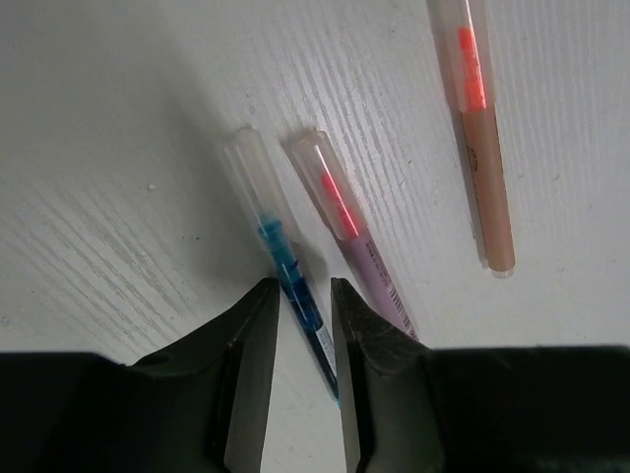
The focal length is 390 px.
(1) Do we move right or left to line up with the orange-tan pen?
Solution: Right!
